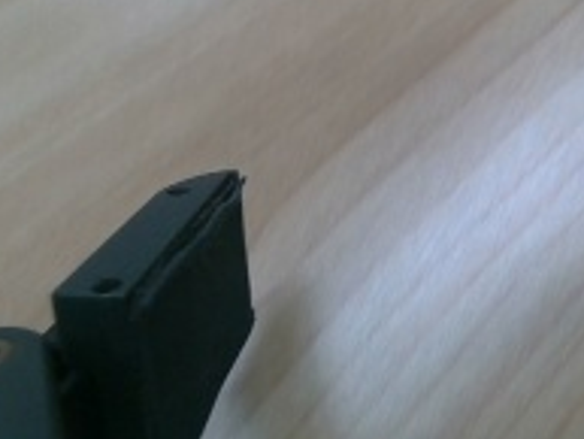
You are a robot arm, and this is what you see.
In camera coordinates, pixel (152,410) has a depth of 7.6 cm.
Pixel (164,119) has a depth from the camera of 14.1 cm.
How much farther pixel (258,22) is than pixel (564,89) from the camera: 2.2 cm.
